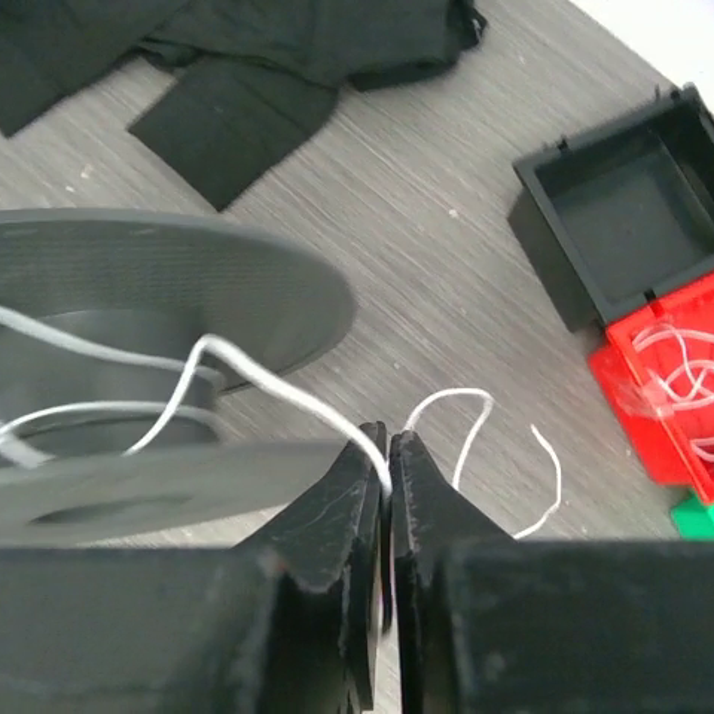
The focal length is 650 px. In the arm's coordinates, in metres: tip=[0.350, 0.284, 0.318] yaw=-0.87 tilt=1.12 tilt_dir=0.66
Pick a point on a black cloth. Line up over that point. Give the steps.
Black cloth: pixel (268, 55)
Spot straight below the gripper: (356, 499)
Error right in the picture ≈ -0.070 m
Error up in the picture ≈ 0.320 m
Picture right, in the arm's axes = (cos(yaw), sin(yaw)) = (cos(-0.87), sin(-0.87)) = (0.645, -0.764)
Picture up, in the arm's axes = (-sin(yaw), cos(yaw)) = (0.764, 0.645)
Move = error right × picture right + error up × picture up = -0.070 × (0.645, -0.764) + 0.320 × (0.764, 0.645) = (0.199, 0.260) m
New position = tip + move = (0.350, 0.284) + (0.199, 0.260) = (0.549, 0.544) m
Length of the move = √(0.199² + 0.260²) = 0.327 m
Lined up before moving (within 0.02 m)? 0.327 ≥ 0.02, so no
